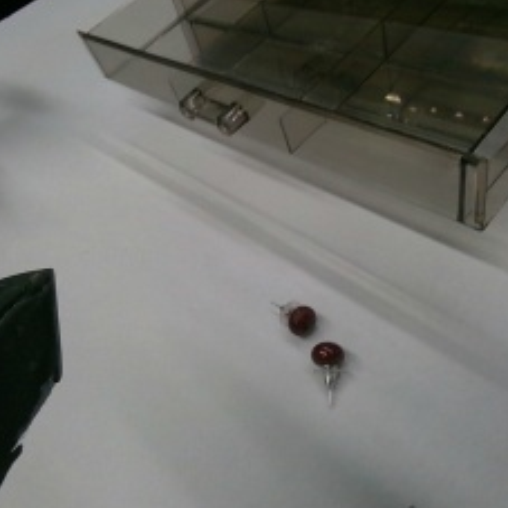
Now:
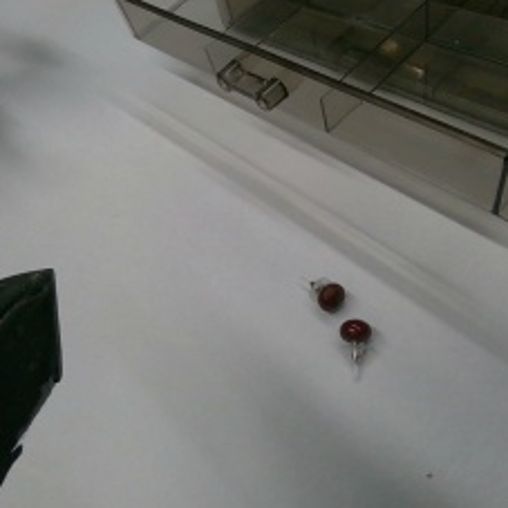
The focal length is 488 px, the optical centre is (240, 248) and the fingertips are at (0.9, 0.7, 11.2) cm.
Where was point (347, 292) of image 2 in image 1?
[318, 314]
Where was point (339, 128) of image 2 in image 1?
[302, 149]
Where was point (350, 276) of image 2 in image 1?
[321, 298]
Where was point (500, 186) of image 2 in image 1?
[461, 192]
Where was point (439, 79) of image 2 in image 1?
[404, 100]
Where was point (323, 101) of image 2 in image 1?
[283, 121]
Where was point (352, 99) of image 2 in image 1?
[311, 117]
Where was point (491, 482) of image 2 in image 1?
out of view
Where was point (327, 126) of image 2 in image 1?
[290, 147]
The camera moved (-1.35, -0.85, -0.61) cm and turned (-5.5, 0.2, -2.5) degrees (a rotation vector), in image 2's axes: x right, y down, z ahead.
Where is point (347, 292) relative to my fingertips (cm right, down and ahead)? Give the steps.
In image 1: (318, 314)
Lens distortion: small
Corrected for the turn = (318, 314) rotated by (5.5, -0.2, 2.5) degrees = (314, 270)
Disparity in x = 314 - 347 = -33 px
Pixels from centre = 314 - 240 = 74 px
Depth = (focal length * move right - pixels from centre * move ahead) / disparity = (488 * (-1.35) - 74 * (-0.61)) / (-33) = (-658.8 - (-45.14)) / (-33) = -613.66 / (-33) = 18.6 cm
Right of the camera = (x - centre x) * depth / focal length = (347 - 240) * 18.6 / 488 = 4.1 cm
Down from the camera = (y - centre y) * depth / focal length = (292 - 248) * 18.6 / 488 = 1.7 cm
From the fingertips = (right, down, depth) - fingertips = (4.1, 1.7, 18.6) - (0.9, 0.7, 11.2) = (3.2, 1.0, 7.4) cm
If I closed now, would that point be between the fingertips? no
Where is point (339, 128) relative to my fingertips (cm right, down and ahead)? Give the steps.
In image 1: (302, 149)
Lens distortion: small
Corrected for the turn = (302, 149) rotated by (5.5, -0.2, 2.5) degrees = (307, 102)
Disparity in x = 307 - 339 = -32 px
Pixels from centre = 307 - 240 = 67 px
Depth = (focal length * move right - pixels from centre * move ahead) / disparity = (488 * (-1.35) - 67 * (-0.61)) / (-32) = (-658.8 - (-40.87)) / (-32) = -617.93 / (-32) = 19.3 cm
Right of the camera = (x - centre x) * depth / focal length = (339 - 240) * 19.3 / 488 = 3.9 cm
Down from the camera = (y - centre y) * depth / focal length = (128 - 248) * 19.3 / 488 = -4.7 cm
From the fingertips = (right, down, depth) - fingertips = (3.9, -4.7, 19.3) - (0.9, 0.7, 11.2) = (3.0, -5.4, 8.1) cm
If I closed now, would that point be between the fingertips? no
